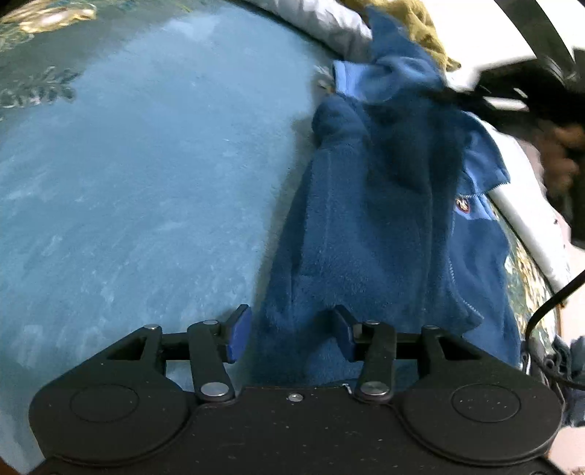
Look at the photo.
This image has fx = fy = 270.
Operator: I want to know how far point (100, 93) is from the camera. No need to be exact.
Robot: 155 mm
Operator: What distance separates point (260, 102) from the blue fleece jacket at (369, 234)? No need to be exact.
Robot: 168 mm
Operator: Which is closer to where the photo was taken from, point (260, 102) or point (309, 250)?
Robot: point (309, 250)
